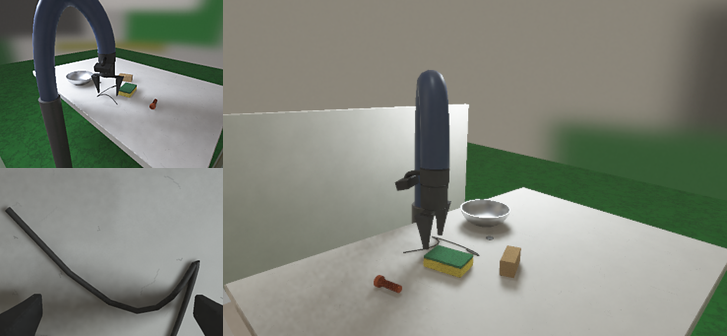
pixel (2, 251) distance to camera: 15.7 cm.
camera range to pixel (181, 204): 15.1 cm.
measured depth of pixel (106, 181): 14.8 cm.
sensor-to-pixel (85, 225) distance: 15.4 cm.
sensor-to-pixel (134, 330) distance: 17.0 cm.
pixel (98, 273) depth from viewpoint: 16.0 cm.
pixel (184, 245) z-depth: 15.7 cm.
